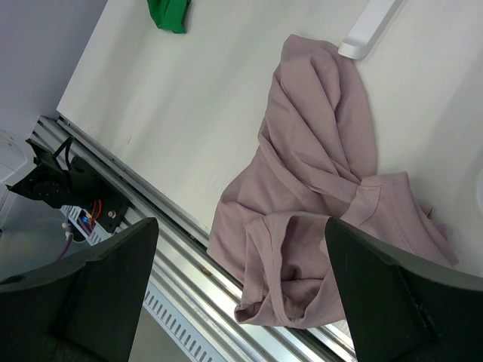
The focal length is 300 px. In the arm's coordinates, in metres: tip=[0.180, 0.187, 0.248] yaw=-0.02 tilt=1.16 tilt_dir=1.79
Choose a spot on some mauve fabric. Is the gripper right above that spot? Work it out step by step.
Mauve fabric: at (311, 171)
Going straight down, the gripper lands at: (336, 239)
Gap right in the picture ~ -0.017 m
Gap up in the picture ~ 0.078 m
Picture right, in the arm's axes = (cos(yaw), sin(yaw)) = (cos(-0.02), sin(-0.02)) = (1.000, -0.020)
Picture up, in the arm's axes = (-sin(yaw), cos(yaw)) = (0.020, 1.000)
Move = gap right * picture right + gap up * picture up = -0.017 * (1.000, -0.020) + 0.078 * (0.020, 1.000) = (-0.015, 0.078) m
New position = tip + move = (0.180, 0.187) + (-0.015, 0.078) = (0.165, 0.265) m
Length of the move = sqrt((-0.015)**2 + 0.078**2) = 0.079 m
Lined up (within 0.02 m)? 0.079 >= 0.02, so no
